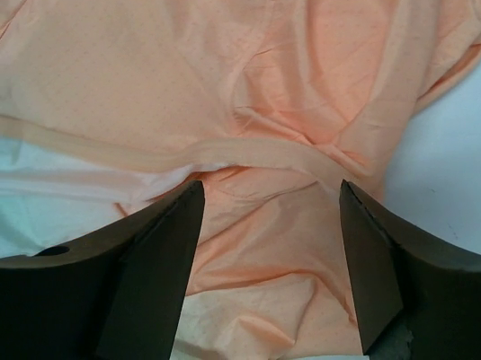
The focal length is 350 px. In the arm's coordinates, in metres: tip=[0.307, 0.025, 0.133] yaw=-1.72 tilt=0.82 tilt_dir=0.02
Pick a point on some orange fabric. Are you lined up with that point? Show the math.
Orange fabric: pixel (279, 54)
Spot straight below the gripper: (301, 164)
Gap right in the image ≈ -0.015 m
Gap up in the image ≈ 0.073 m
Image right, in the arm's axes = (cos(yaw), sin(yaw)) = (cos(-1.72), sin(-1.72)) = (-0.149, -0.989)
Image up, in the arm's axes = (-sin(yaw), cos(yaw)) = (0.989, -0.149)
Move = gap right * image right + gap up * image up = -0.015 * (-0.149, -0.989) + 0.073 * (0.989, -0.149) = (0.074, 0.004) m
Goal = tip + move = (0.307, 0.025) + (0.074, 0.004) = (0.381, 0.029) m
Distance to move = sqrt(0.074^2 + 0.004^2) = 0.074 m
Lined up (within 0.02 m)? 0.074 >= 0.02, so no
